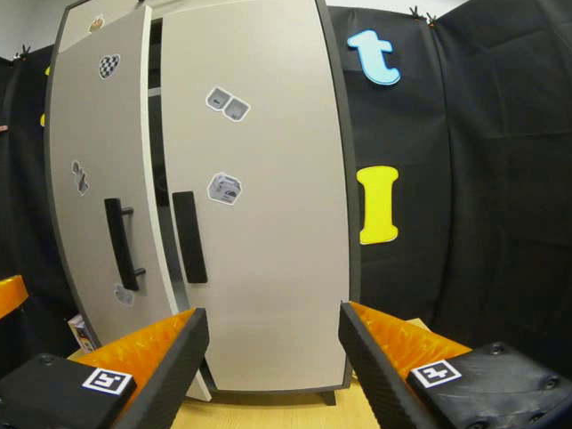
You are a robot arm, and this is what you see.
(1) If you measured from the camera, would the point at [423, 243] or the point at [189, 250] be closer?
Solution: the point at [189, 250]
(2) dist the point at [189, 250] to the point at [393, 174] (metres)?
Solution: 0.874 meters
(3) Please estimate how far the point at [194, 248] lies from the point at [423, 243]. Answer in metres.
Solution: 0.996 meters
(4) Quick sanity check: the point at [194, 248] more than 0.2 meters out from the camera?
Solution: yep
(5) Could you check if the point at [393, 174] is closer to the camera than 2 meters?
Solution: yep
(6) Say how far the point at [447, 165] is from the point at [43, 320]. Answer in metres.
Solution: 1.753 meters
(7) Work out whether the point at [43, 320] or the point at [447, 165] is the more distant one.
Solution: the point at [447, 165]
